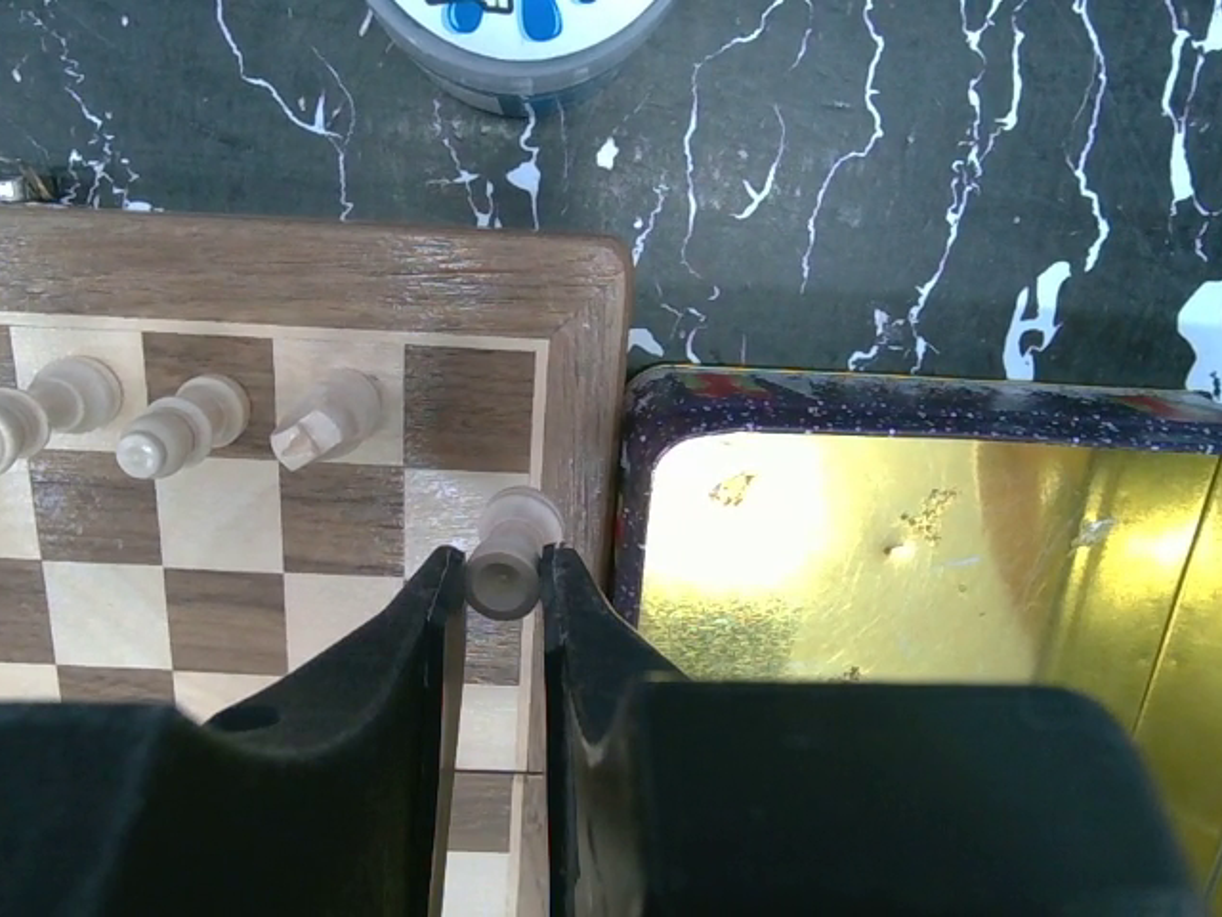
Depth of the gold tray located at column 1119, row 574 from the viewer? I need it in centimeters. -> about 23.7 cm
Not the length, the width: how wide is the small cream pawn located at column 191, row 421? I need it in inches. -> about 0.6 in
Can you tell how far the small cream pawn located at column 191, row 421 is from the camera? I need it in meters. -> about 0.172 m
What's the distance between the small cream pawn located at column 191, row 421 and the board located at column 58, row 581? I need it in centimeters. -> about 7.4 cm
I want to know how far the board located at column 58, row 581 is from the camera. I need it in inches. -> about 8.3 in
